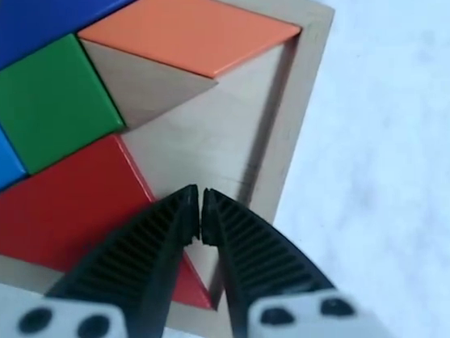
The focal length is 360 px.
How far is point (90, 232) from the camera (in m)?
0.132
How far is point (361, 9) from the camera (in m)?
0.145
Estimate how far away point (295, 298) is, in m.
0.078
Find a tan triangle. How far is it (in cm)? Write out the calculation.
Location: (145, 88)
Edge pixels: (129, 127), (150, 59)
Size in pixels = √((150 − 129)² + (127 − 59)²) = 71 px
Actual size ≈ 2.6 cm
Depth = focal length × actual size / size in pixels = 360 × 2.6 / 71 = 13.2 cm
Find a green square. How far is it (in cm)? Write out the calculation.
Location: (50, 103)
Edge pixels: (4, 130), (98, 79)
Size in pixels = √((98 − 4)² + (130 − 79)²) = 107 px
Actual size ≈ 3.7 cm
Depth = focal length × actual size / size in pixels = 360 × 3.7 / 107 = 12.4 cm
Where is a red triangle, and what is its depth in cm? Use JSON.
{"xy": [48, 220], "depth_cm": 13.1}
